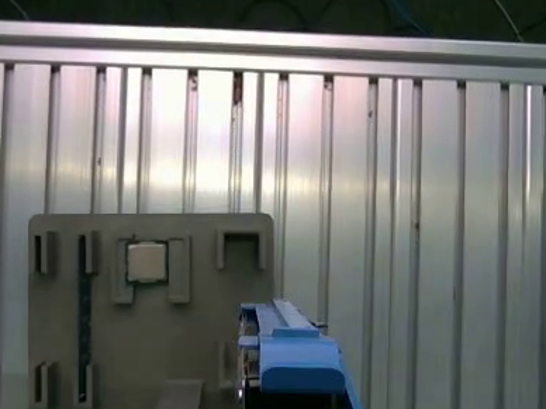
**Of the two, the spot at pixel (x=252, y=75) and the spot at pixel (x=329, y=26), which one is farther back?**
spot at pixel (x=329, y=26)

**Work out which of the spot at pixel (x=282, y=342) and the spot at pixel (x=428, y=148) is closer to the camera.**
spot at pixel (x=282, y=342)

**Estimate how far from the lens the spot at pixel (x=180, y=135) is. (in m) Just the number.**
0.492

**How far into the scene is the spot at pixel (x=487, y=250), counting from the camera? (in m) Just the number.**
0.503

**What depth does the camera see the spot at pixel (x=68, y=34) at? (in m) Just the number.**
0.489

